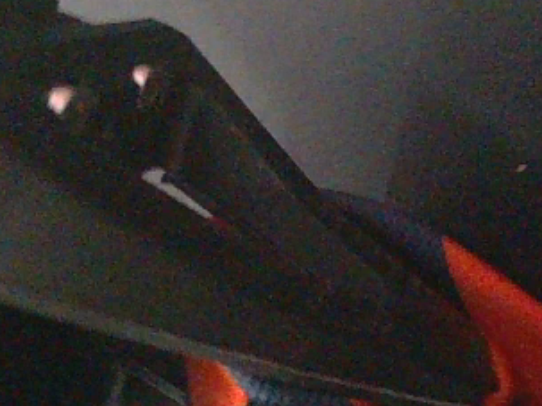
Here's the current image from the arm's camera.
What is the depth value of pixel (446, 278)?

~10 centimeters

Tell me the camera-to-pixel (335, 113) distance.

~14 centimeters

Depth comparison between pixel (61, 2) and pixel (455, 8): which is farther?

pixel (61, 2)

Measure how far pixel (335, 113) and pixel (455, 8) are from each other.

~3 centimeters

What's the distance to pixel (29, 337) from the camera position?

~11 centimeters

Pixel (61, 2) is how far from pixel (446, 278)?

~22 centimeters

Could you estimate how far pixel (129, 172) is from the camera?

~8 centimeters

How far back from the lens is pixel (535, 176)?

~10 centimeters

